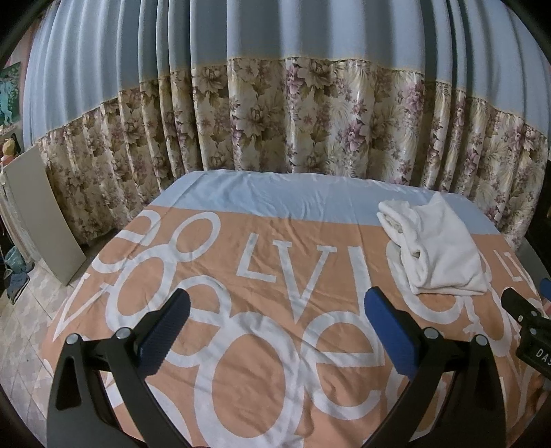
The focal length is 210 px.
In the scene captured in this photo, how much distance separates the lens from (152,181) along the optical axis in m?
0.961

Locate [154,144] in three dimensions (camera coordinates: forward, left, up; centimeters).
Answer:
(79.9, 55.3, 37.2)

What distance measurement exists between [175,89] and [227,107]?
0.792 feet

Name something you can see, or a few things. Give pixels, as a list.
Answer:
- tiled floor (24,314)
- beige board (41,217)

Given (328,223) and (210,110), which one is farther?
(210,110)

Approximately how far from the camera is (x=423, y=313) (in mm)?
238

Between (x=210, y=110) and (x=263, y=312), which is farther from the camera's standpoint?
(x=210, y=110)

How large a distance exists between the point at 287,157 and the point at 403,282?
0.692m

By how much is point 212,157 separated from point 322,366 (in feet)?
2.850

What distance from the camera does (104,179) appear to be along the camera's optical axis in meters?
1.035

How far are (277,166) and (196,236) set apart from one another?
60.6 cm

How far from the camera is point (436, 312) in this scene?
235 mm

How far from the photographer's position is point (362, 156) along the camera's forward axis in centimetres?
70.5

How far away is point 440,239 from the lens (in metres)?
0.305

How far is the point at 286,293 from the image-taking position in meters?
0.294

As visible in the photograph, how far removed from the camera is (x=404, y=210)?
0.383 m

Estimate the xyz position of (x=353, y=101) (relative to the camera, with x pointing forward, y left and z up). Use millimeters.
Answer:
(598, -264, 427)
